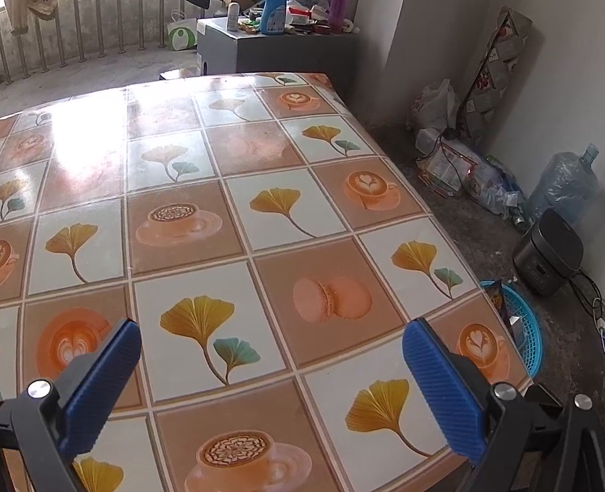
**Question:** what's the real distance point x=295, y=177 to the grey cabinet at x=268, y=47
A) 86.0 centimeters B) 411.1 centimeters C) 899.0 centimeters D) 188.0 centimeters
**Answer:** A

**Question:** Which sits in front relative to the camera, point x=295, y=177 or the grey cabinet at x=268, y=47?
A) the grey cabinet at x=268, y=47 B) point x=295, y=177
**Answer:** B

**Question:** Point x=452, y=74 — depth?
A) 46.8 centimeters B) 94.0 centimeters C) 133.3 centimeters D) 66.3 centimeters
**Answer:** C

**Question:** For this image, determine the depth of point x=399, y=167.
A) 203.9 centimeters B) 544.1 centimeters C) 124.8 centimeters D) 333.1 centimeters
**Answer:** C

